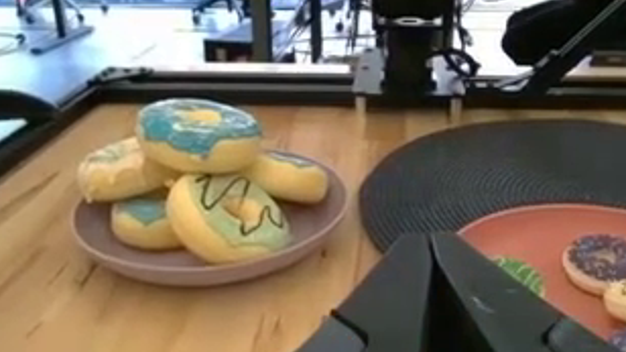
If I'm looking through this camera, how far away is the spot at pixel [297, 173]? Reply in plain English.
The depth is 48 centimeters.
Is the distance from the camera to the spot at pixel [600, 43] smaller than the distance from the camera to the spot at pixel [324, 184]? (Y/N)
N.
Is the camera closer to the spot at pixel [437, 41] than to the spot at pixel [513, 190]? (Y/N)
N.
i need the depth for the spot at pixel [173, 224]
Reply in plain English.
Somewhere near 41 centimeters.
What's the z-distance of the spot at pixel [19, 220] from the camera? Reply in plain English.
53 centimeters.
Can you measure the spot at pixel [324, 184] to the spot at pixel [173, 224]? Reply in plain English.
About 13 centimeters, straight-line.
